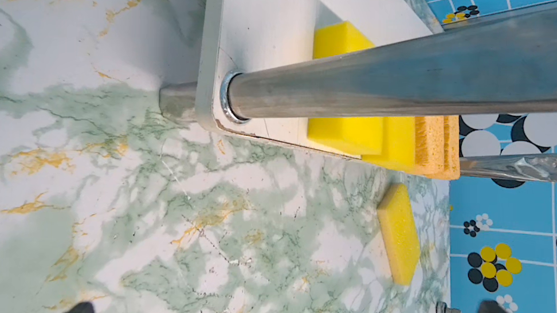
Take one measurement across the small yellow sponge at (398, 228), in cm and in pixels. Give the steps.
Real size ≈ 13.5 cm
Opposite edges: (389, 187), (410, 282)
Size in pixels = sqrt((410 - 389)^2 + (282 - 187)^2) = 97 px
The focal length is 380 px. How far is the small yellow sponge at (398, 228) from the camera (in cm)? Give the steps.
Distance from the camera = focal length * real size / size in pixels = 380 * 13.5 / 97 = 52.9 cm
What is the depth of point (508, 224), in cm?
78.0
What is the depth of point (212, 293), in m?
0.287
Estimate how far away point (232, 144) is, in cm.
31.7
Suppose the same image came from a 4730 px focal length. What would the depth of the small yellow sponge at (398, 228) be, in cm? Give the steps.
Distance from the camera = focal length * real size / size in pixels = 4730 * 13.5 / 97 = 658.3 cm
